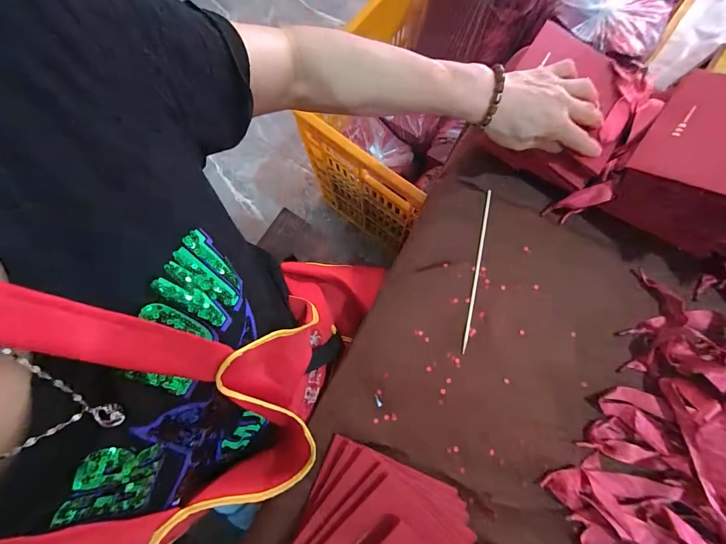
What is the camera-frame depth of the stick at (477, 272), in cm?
38.9
